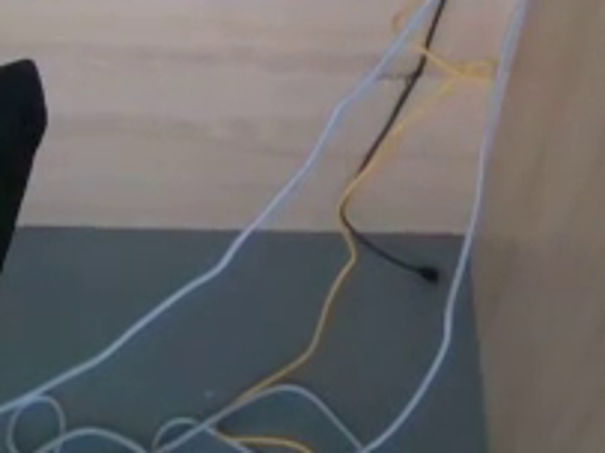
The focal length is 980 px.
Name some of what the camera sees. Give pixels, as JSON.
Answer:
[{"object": "floor cables", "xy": [296, 382]}]

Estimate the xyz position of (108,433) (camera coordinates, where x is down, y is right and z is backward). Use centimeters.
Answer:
(22.5, -20.9, -115.3)

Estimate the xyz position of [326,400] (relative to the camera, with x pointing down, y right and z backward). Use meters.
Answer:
(0.195, 0.031, -1.168)

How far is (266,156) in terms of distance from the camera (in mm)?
1176

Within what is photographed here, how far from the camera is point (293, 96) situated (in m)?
1.093

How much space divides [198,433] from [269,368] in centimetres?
10.9

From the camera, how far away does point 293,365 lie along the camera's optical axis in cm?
119.1

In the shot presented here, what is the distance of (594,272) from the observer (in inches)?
29.92

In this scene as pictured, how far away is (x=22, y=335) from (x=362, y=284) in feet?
1.328

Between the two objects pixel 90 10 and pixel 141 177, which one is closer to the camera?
pixel 90 10

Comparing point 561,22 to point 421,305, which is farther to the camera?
point 421,305

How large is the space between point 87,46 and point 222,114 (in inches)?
6.47

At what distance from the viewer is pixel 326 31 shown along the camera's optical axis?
1015 millimetres

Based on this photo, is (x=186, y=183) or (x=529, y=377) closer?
(x=529, y=377)

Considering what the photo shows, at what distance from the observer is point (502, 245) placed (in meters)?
1.084

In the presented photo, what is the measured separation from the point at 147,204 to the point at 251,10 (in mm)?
349

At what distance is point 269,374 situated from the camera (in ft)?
3.896

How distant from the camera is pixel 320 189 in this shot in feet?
3.994
